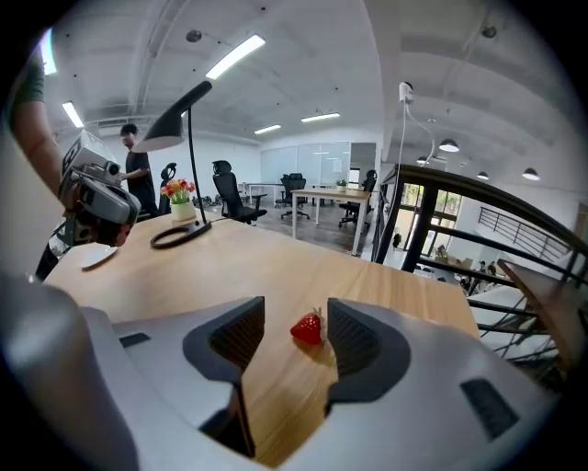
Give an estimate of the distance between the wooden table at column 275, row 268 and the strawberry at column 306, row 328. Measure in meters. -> 0.151 meters
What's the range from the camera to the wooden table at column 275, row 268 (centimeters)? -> 26.5 centimeters
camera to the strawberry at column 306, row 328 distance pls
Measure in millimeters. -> 126 millimeters
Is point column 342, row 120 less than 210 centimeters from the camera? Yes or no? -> No
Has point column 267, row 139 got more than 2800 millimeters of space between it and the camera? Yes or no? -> Yes
